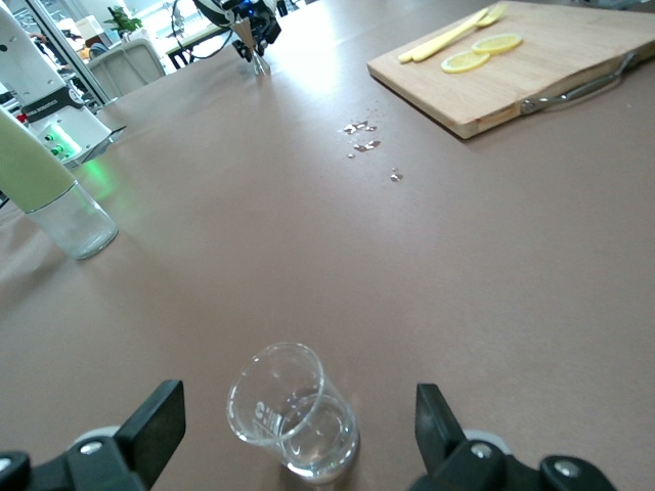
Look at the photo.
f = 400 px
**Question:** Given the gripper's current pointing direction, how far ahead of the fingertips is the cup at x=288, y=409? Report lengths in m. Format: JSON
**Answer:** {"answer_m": 0.06}

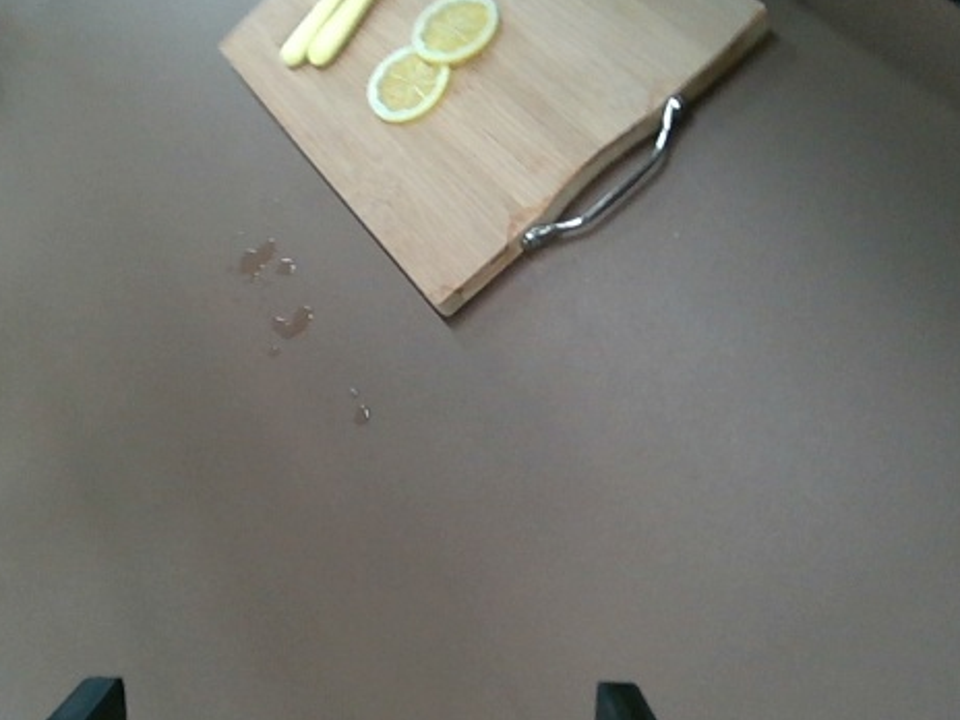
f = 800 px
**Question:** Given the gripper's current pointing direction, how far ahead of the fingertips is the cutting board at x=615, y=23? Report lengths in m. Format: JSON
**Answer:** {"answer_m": 0.33}

